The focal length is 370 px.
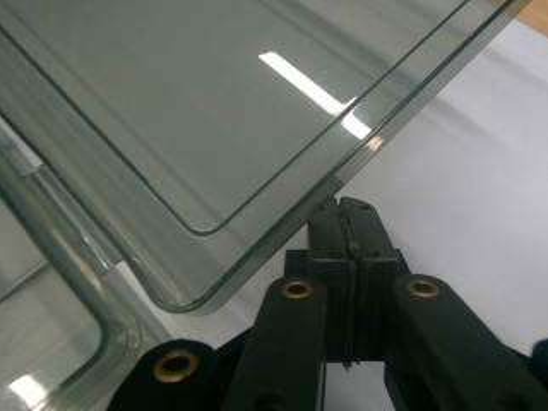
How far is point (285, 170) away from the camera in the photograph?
0.10m

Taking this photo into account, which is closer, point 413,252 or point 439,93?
point 413,252

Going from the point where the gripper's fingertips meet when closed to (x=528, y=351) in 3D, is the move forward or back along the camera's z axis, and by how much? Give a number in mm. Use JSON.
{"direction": "back", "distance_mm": 19}

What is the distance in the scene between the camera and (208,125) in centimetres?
12.0

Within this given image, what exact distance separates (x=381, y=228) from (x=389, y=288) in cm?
1.8

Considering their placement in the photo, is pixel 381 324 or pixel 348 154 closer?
pixel 381 324

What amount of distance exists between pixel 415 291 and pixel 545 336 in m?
0.06

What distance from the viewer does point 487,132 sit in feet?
0.43

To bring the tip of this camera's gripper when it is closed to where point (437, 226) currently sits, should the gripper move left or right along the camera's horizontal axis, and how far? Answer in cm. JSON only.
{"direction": "right", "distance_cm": 3.3}

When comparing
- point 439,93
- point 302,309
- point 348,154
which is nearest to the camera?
point 302,309

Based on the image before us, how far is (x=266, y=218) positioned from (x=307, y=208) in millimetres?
11

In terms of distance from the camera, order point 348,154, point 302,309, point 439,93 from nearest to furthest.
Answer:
point 302,309 < point 348,154 < point 439,93

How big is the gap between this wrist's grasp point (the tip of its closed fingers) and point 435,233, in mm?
32

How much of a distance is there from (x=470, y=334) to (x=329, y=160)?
63mm

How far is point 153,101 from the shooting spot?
0.13 metres

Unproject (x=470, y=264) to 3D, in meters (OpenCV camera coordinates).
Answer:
(0.059, 0.018, 0.108)

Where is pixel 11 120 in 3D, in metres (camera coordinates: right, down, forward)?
(-0.083, -0.027, 0.125)

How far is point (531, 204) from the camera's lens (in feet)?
0.38

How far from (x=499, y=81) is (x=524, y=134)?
2.7 centimetres

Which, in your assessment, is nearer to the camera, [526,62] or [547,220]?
[547,220]

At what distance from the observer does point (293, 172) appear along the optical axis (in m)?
0.10

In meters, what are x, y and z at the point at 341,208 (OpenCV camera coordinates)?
(0.018, 0.001, 0.097)

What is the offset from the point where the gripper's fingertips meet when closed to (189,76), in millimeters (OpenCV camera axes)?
(-48, -52, 23)

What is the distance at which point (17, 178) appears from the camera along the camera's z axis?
109 mm

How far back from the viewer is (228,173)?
4.27 inches

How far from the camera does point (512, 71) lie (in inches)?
5.62
